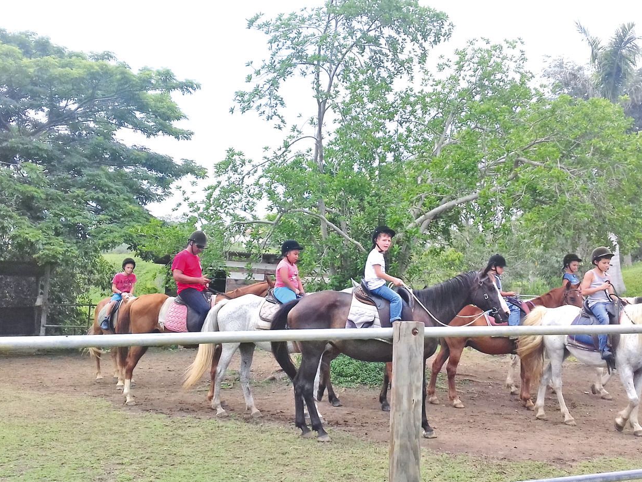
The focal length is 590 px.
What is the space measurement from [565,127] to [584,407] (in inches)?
174

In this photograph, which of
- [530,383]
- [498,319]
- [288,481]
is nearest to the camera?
[288,481]

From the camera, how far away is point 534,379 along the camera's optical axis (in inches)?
312

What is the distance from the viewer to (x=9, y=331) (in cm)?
1529

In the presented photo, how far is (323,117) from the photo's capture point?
11094 millimetres

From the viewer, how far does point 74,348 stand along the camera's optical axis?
87.3 inches

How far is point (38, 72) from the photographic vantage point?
1447cm

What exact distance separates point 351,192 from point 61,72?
29.0 ft

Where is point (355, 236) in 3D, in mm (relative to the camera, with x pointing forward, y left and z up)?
(10121, -593, 84)

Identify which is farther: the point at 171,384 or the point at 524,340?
the point at 171,384

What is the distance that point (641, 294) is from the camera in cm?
2295

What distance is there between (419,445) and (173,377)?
27.0ft

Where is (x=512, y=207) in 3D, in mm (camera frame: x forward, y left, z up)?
(9355, -3041, 531)

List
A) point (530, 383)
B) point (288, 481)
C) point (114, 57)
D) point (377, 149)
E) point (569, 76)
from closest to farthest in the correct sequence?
1. point (288, 481)
2. point (530, 383)
3. point (377, 149)
4. point (114, 57)
5. point (569, 76)

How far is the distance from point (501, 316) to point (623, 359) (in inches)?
54.6

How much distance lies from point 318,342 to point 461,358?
6.57 meters

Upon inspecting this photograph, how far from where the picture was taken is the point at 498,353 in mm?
8195

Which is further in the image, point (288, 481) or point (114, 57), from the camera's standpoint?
point (114, 57)

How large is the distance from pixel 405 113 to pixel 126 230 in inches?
261

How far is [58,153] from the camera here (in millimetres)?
14515

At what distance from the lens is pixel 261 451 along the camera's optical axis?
519 centimetres

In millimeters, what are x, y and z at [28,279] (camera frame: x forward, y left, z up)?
(15982, 7993, -1040)

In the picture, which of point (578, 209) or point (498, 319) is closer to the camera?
point (498, 319)
